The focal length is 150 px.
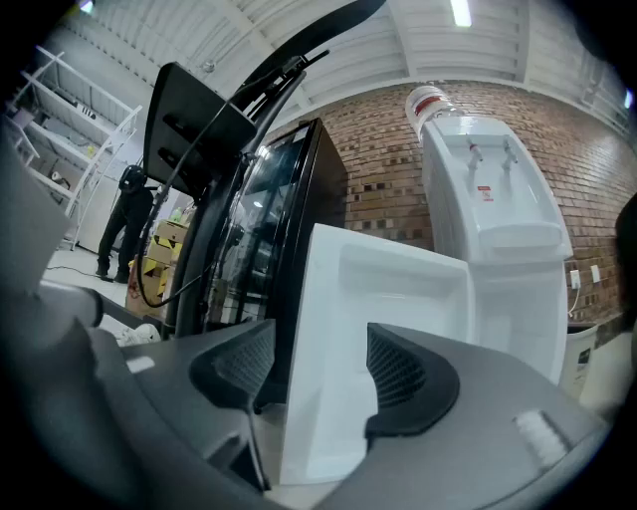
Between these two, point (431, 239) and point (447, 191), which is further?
point (431, 239)

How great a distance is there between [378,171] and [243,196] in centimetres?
73.7

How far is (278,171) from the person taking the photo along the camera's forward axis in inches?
19.72

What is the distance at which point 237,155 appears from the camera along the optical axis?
0.967ft

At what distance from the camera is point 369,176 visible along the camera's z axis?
801mm

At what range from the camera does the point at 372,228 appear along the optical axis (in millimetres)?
703

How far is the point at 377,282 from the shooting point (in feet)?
0.499

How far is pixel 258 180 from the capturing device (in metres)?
0.553

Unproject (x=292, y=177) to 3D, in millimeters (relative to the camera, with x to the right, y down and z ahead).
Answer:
(-85, -233, 440)

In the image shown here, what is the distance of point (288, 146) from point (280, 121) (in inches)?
81.52

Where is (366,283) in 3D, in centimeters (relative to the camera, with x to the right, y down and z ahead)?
(5.0, 3.3, 15.2)

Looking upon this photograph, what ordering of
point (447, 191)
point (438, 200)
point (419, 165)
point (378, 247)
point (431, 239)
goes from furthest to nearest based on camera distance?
1. point (419, 165)
2. point (431, 239)
3. point (438, 200)
4. point (447, 191)
5. point (378, 247)

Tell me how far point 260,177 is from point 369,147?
775 millimetres

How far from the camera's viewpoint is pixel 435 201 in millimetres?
386

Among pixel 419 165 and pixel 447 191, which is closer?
pixel 447 191

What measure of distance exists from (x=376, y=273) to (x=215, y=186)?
15.40 inches

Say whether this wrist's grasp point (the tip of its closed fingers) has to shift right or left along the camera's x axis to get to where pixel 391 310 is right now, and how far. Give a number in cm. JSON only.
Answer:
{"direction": "right", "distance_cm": 8.7}

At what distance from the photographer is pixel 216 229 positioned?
0.279 meters

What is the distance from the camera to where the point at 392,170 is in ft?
2.442

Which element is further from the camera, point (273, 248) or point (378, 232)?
point (378, 232)

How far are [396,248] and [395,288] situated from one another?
45 mm

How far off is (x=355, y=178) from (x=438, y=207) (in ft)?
1.924

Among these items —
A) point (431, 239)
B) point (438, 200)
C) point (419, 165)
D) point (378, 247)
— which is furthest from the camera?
point (419, 165)

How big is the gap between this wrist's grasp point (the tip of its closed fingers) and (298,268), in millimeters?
286

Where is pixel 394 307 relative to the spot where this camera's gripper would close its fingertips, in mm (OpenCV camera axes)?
(91, 9, 46)

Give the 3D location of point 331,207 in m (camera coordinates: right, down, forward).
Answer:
(0.053, -0.185, 0.611)

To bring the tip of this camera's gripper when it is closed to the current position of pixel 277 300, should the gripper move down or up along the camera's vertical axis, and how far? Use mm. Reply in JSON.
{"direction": "down", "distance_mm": 57}
